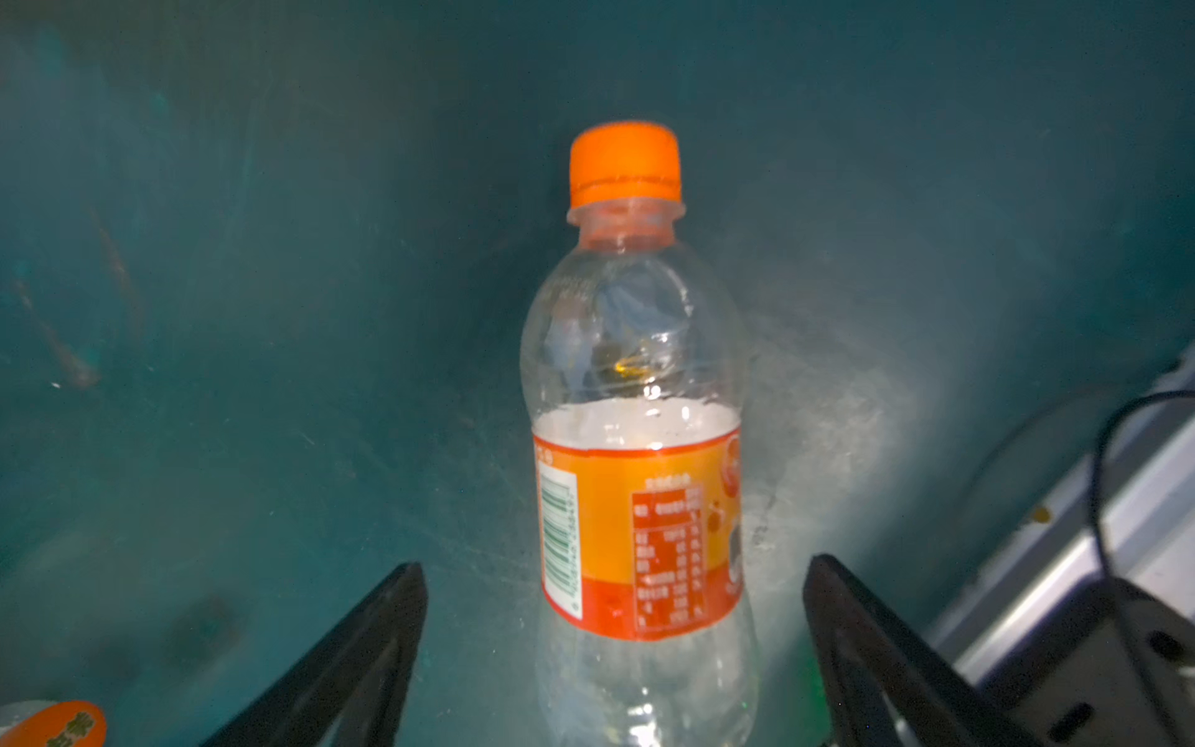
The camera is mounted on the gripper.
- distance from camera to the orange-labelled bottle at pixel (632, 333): 10 centimeters
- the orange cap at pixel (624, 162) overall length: 3 centimeters
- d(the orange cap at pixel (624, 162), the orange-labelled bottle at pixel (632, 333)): 4 centimeters
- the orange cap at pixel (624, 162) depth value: 10 centimeters
